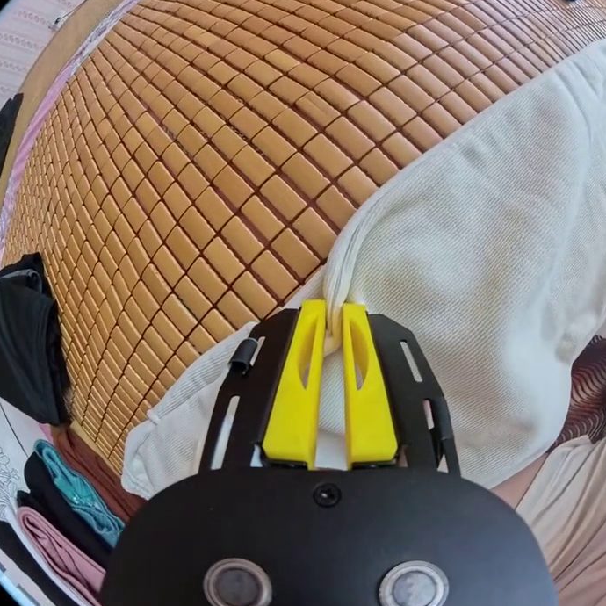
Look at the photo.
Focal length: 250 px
Point to a tan tiled bamboo mat. (Use "None" if it's out of view.) (220, 99)
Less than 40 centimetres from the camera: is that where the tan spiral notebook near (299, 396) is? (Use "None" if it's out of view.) None
